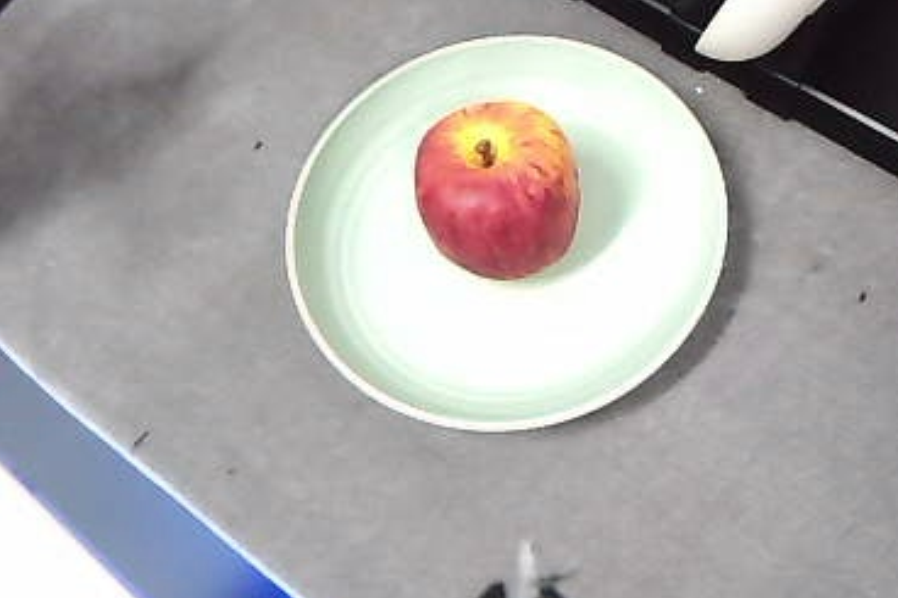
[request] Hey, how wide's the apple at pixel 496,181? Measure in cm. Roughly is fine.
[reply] 7 cm
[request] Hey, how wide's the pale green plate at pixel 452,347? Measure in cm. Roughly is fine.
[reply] 20 cm
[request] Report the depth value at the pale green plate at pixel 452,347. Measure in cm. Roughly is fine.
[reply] 49 cm
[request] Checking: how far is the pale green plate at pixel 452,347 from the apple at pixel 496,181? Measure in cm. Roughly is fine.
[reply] 8 cm
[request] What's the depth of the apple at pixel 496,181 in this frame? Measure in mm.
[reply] 447 mm
